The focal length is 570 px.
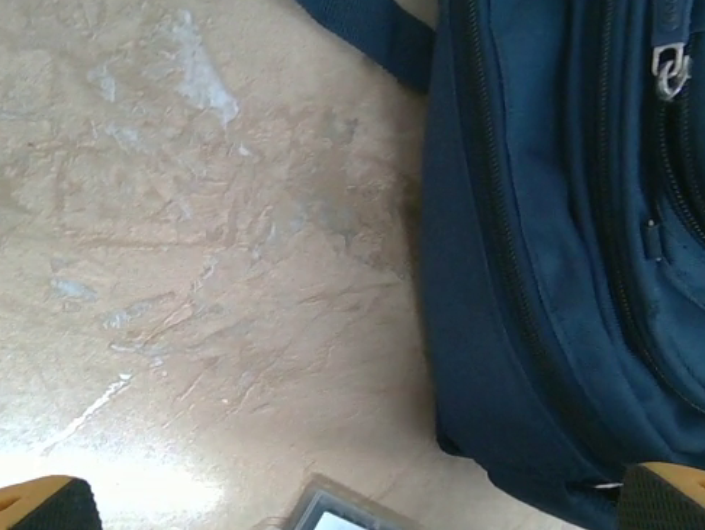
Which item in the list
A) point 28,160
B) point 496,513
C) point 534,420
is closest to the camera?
point 28,160

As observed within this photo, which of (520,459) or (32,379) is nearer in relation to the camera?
(32,379)

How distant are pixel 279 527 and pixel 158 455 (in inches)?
2.45

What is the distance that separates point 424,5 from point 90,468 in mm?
209

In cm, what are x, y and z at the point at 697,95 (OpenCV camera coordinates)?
(10.3, -5.1, 17.1)

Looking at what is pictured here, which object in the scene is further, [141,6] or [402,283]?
[402,283]

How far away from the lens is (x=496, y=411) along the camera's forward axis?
8.35 inches

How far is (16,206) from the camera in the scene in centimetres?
15.9

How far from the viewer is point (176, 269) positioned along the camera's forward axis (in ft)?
0.61

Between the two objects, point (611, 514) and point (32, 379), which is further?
point (611, 514)

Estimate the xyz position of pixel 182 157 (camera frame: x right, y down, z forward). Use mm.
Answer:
(-55, -34, 183)

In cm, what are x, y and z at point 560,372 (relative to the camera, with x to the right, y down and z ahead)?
(6.9, 3.6, 18.6)

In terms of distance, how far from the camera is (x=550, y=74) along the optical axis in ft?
0.65

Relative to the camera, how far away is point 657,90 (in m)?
0.18

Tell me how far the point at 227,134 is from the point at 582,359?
5.48 inches

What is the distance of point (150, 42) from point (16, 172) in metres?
0.06

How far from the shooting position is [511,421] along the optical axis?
0.21 meters

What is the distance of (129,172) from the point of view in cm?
17.5

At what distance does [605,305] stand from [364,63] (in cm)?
12.3

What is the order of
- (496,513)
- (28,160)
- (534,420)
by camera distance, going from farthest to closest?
(496,513) > (534,420) > (28,160)

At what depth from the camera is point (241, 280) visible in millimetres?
199

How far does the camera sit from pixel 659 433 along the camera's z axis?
19.2cm

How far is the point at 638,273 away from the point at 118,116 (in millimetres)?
168
